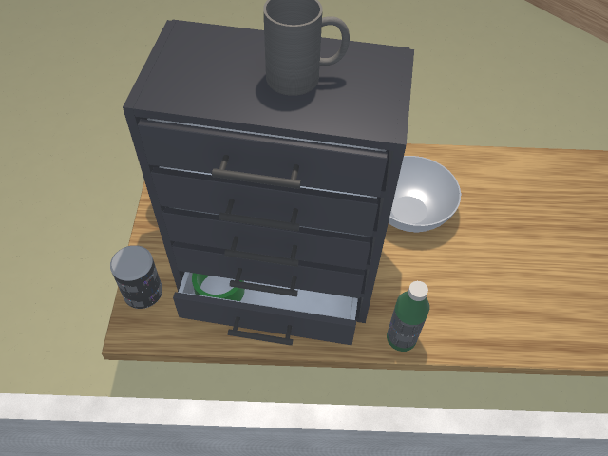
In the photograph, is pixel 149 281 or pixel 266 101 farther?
pixel 149 281

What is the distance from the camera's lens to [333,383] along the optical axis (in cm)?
173.8

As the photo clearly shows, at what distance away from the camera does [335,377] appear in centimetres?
174.8

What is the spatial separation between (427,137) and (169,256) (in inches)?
62.11

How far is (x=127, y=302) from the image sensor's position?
42.90 inches

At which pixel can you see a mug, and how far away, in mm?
(296, 45), 701 mm

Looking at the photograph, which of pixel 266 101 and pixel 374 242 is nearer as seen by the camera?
pixel 266 101

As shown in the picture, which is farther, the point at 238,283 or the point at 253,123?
the point at 238,283

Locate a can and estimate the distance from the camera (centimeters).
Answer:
(136, 276), 101.6 centimeters

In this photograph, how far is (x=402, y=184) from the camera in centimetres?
127.7

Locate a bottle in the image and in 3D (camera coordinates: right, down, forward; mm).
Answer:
[408,317], at (172, 147, 963)

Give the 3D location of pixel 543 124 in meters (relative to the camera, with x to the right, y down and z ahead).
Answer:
(0.986, -0.424, 2.411)

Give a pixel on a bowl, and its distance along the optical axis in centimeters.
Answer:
(424,196), 127.0 centimeters

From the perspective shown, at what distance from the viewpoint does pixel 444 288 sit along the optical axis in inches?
44.97

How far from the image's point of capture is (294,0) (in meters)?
0.727

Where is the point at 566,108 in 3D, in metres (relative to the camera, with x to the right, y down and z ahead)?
(1.107, -0.502, 2.472)

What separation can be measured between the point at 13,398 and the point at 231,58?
517 millimetres

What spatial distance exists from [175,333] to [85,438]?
581 millimetres

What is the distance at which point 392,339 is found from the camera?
1046mm

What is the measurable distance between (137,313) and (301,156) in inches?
20.91

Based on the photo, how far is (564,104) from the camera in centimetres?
248.9
